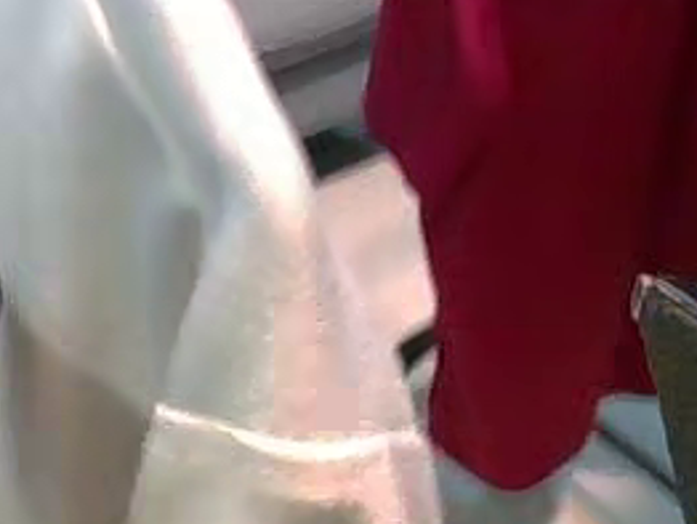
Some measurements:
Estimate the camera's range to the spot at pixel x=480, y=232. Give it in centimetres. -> 82.6
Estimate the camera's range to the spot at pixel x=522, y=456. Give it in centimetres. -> 92.3
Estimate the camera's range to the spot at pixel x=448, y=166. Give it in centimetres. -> 79.6
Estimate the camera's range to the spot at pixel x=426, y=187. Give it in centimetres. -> 82.0
